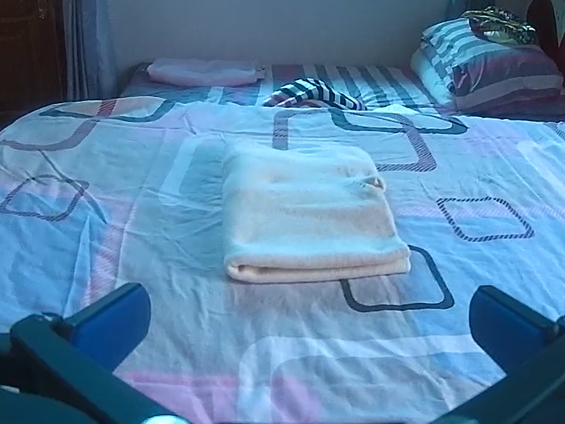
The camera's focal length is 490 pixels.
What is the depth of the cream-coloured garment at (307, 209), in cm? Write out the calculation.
Actual size ≈ 18.9 cm
Edges: (222, 212), (390, 208)
Size in the image = sqrt((390 - 222)^2 + (212 - 208)^2) = 168 px
Distance = focal length * actual size / size in the image = 490 * 18.9 / 168 = 55.1 cm
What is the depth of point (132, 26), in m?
2.275
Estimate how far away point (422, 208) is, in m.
0.625
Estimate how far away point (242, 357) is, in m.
0.373
